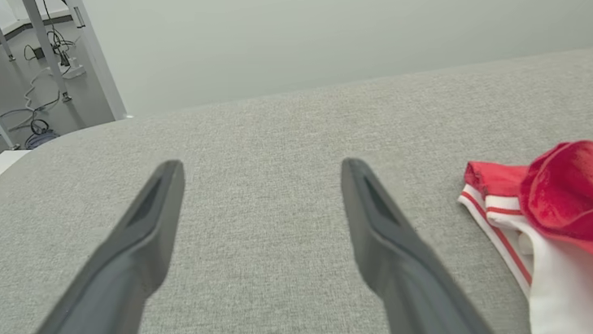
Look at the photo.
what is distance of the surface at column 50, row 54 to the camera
Approximately 1.413 metres.
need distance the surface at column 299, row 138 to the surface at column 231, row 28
Approximately 0.376 metres.
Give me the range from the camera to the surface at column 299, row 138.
Approximately 0.357 metres.
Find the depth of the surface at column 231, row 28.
Approximately 0.649 metres.
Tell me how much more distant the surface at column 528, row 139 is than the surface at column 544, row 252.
Approximately 0.111 metres.
